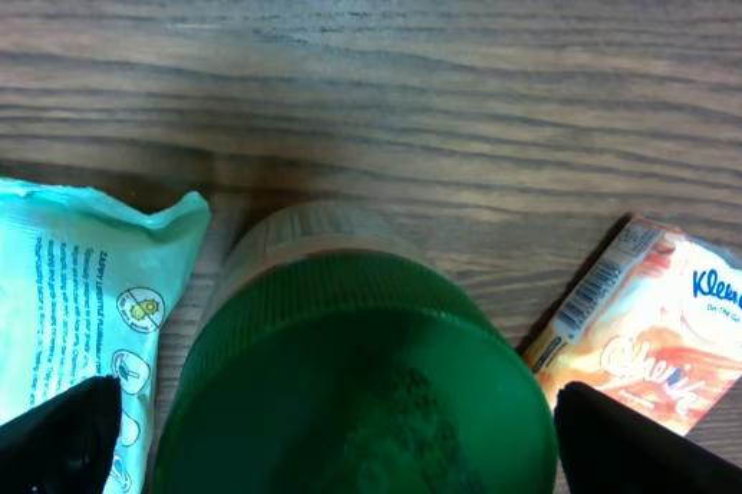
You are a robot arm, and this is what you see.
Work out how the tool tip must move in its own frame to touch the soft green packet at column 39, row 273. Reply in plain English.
0.076 metres left, 0.014 metres up and 0.029 metres forward to reach the soft green packet at column 39, row 273.
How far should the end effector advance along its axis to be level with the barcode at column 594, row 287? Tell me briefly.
Approx. 0.059 metres.
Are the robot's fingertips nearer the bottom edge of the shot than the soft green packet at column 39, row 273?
Yes.
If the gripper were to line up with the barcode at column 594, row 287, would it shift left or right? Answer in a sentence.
I'd say right.
